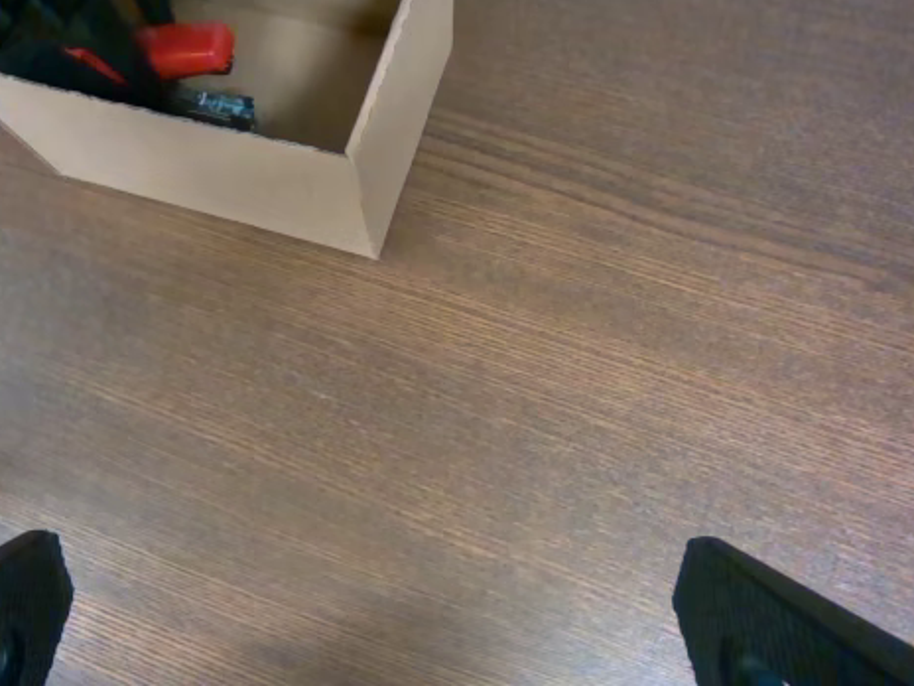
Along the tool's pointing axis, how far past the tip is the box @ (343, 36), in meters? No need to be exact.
0.33
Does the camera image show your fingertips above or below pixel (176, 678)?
above
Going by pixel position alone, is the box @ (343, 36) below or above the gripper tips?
above
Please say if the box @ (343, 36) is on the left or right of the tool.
left
